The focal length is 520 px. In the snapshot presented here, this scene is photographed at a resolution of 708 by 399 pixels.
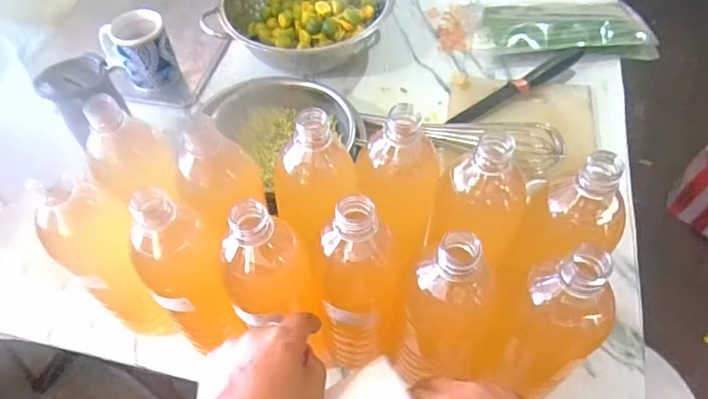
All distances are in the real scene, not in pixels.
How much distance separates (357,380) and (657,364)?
0.792 meters

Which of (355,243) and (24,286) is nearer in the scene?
(355,243)

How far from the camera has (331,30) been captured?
819mm

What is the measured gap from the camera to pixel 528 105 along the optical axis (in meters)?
0.769

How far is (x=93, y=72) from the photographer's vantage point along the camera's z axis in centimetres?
59.9

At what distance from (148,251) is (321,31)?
20.56 inches

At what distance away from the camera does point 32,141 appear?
0.626m

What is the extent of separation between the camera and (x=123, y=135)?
47.0 centimetres

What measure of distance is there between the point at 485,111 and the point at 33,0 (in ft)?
2.700

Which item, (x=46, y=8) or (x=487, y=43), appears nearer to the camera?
(x=487, y=43)

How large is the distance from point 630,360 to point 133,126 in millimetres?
567

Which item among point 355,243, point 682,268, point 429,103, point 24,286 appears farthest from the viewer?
point 682,268

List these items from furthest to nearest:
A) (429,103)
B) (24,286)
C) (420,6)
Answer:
1. (420,6)
2. (429,103)
3. (24,286)

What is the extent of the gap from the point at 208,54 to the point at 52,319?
0.506 metres

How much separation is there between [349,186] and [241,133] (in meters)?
0.296

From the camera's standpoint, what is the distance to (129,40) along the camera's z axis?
0.776 m

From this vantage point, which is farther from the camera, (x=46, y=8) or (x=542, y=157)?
(x=46, y=8)

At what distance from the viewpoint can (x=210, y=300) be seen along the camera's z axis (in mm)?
478

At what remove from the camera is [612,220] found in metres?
0.425

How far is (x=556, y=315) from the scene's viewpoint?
0.371m

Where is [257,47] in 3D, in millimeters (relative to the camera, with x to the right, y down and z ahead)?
(-152, -238, 813)

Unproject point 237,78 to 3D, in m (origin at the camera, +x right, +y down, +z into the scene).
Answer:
(-0.195, -0.201, 0.859)

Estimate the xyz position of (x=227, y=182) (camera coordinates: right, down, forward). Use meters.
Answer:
(-0.114, -0.015, 0.458)
